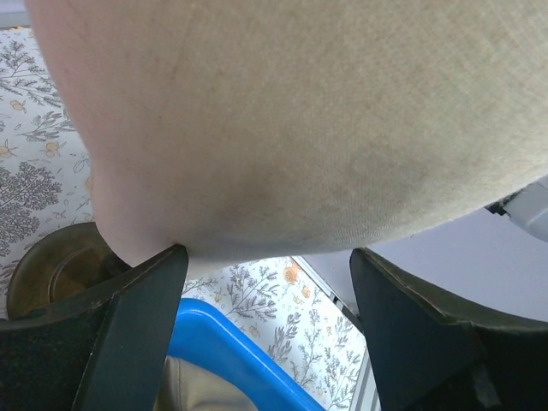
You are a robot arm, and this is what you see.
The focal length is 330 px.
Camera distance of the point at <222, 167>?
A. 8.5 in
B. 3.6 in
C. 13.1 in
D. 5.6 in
B
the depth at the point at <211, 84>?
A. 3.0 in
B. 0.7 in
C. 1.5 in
A
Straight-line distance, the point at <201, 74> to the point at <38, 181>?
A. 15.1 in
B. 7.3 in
A
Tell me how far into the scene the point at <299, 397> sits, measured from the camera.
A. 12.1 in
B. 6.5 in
A
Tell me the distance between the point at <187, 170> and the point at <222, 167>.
0.5 in
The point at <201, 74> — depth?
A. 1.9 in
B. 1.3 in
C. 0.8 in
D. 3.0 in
D
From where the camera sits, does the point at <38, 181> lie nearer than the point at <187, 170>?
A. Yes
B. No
B
